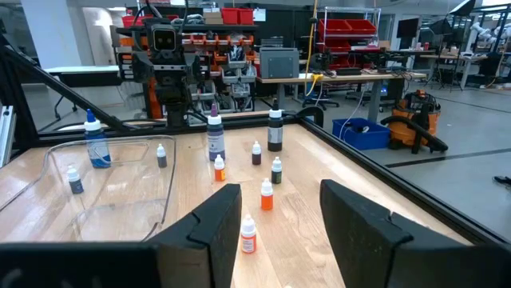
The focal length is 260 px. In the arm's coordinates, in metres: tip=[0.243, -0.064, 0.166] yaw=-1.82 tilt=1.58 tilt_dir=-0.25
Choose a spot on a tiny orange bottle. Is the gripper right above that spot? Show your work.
Tiny orange bottle: at (267, 190)
Where the gripper would land: below the image
Offset right in the image: about 0.003 m
Offset up in the image: about 0.243 m
Image right, in the arm's axes = (cos(yaw), sin(yaw)) = (cos(-1.82), sin(-1.82)) = (-0.247, -0.969)
Image up, in the arm's axes = (-sin(yaw), cos(yaw)) = (0.969, -0.247)
Move = offset right * image right + offset up * image up = 0.003 * (-0.247, -0.969) + 0.243 * (0.969, -0.247) = (0.235, -0.063) m
Goal = tip + move = (0.243, -0.064) + (0.235, -0.063) = (0.478, -0.127) m
Distance to move = sqrt(0.235^2 + (-0.063)^2) = 0.243 m
Lined up (within 0.02 m)? 0.243 >= 0.02, so no
